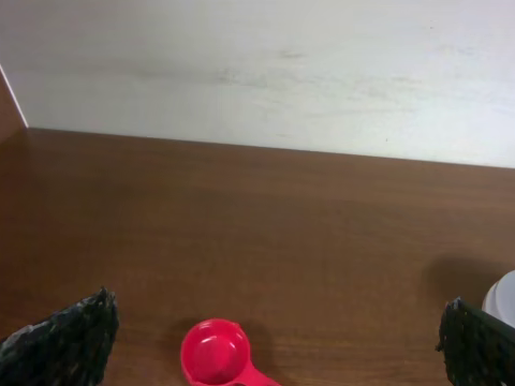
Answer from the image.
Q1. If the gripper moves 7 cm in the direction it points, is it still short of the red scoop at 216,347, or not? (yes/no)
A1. yes

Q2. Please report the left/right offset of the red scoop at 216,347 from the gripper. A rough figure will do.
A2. 6 cm to the left, roughly.

